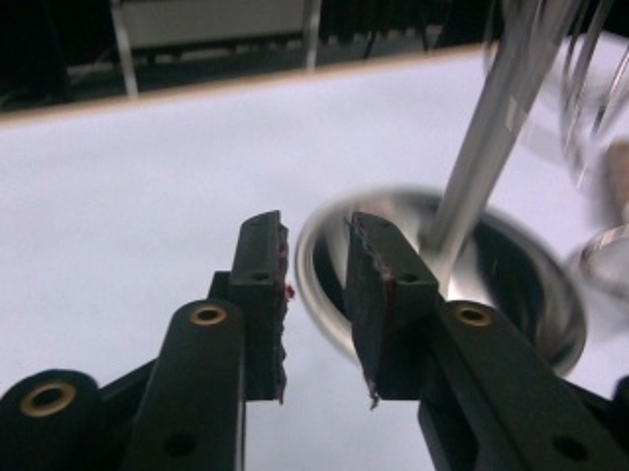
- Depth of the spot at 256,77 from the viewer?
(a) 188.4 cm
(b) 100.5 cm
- (a) 188.4 cm
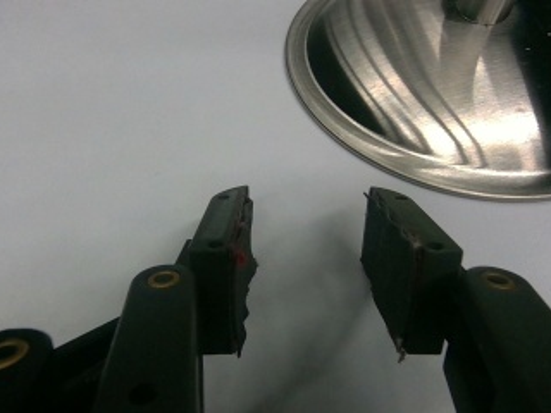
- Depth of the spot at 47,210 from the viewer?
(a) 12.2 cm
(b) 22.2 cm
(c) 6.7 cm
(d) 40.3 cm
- (a) 12.2 cm
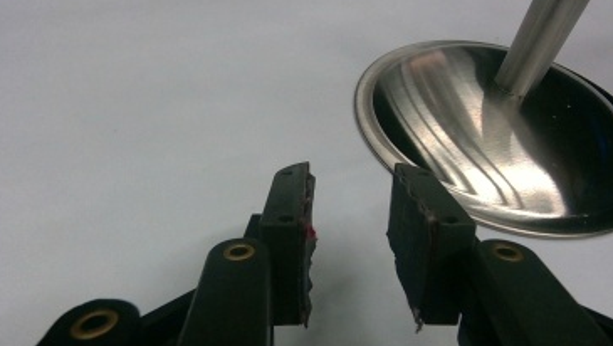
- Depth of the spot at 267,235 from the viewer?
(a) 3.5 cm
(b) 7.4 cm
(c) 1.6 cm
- (b) 7.4 cm
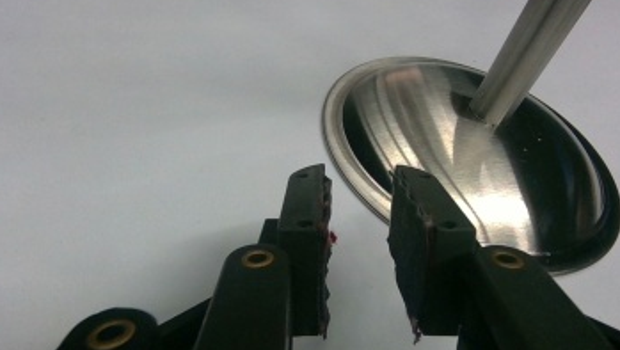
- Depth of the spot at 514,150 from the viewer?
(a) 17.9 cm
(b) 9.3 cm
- (a) 17.9 cm
